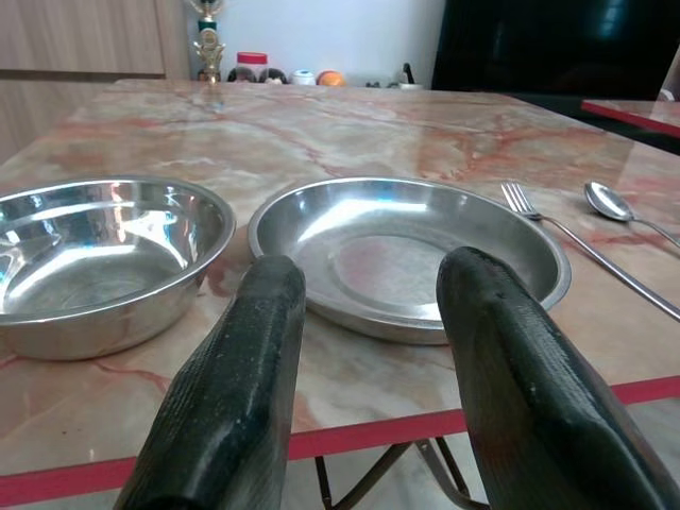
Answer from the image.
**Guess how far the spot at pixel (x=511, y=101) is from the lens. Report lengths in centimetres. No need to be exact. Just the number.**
96

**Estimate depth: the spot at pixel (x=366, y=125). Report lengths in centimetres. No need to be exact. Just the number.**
66

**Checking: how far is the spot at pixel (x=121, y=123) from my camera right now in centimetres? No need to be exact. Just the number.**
58

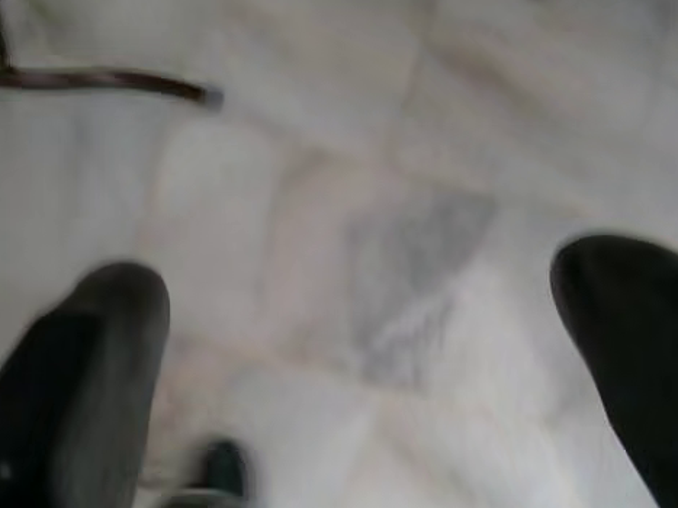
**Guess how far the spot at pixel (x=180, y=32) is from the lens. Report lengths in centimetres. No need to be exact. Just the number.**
80

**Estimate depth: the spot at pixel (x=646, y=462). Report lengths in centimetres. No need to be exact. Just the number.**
8

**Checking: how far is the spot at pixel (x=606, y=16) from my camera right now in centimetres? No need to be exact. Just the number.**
88

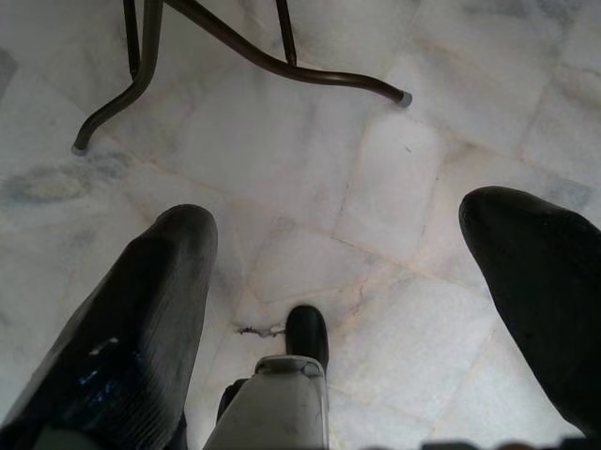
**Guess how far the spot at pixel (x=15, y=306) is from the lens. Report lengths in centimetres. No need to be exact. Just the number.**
71

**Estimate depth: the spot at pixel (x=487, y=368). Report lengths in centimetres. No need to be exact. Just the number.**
63

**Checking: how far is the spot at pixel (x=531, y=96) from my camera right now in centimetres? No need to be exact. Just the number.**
69

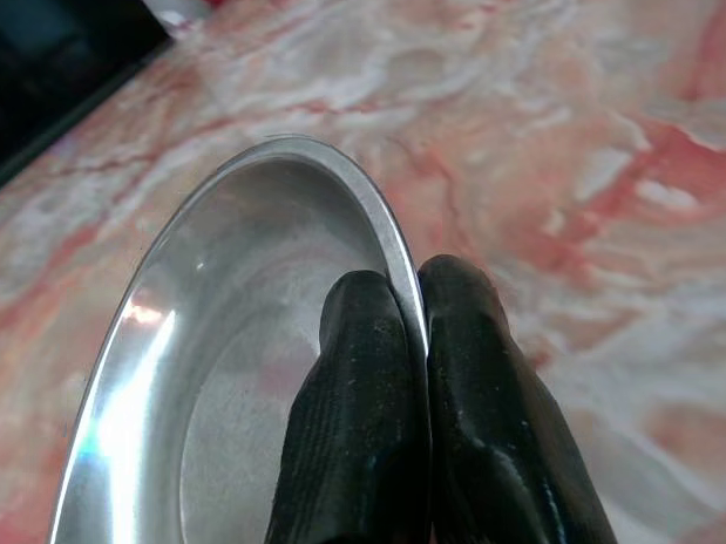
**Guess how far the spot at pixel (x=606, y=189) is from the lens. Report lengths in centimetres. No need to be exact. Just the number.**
22

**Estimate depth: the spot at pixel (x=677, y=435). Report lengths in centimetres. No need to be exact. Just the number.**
15

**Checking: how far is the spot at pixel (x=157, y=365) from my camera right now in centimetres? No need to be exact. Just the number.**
20

